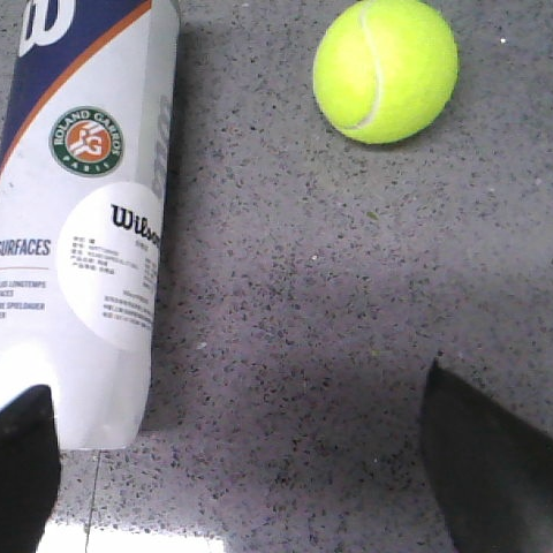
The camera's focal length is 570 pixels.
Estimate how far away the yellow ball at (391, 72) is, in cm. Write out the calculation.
Physical span ≈ 6.5 cm
Edges: (313, 72), (456, 72)
Span in the image = 456 − 313 = 143 px
Distance = focal length × physical span ÷ span in the image = 570 × 6.5 ÷ 143 = 25.9 cm
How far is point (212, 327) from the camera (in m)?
0.28
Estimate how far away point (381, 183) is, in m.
0.29
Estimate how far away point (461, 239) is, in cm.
28.5
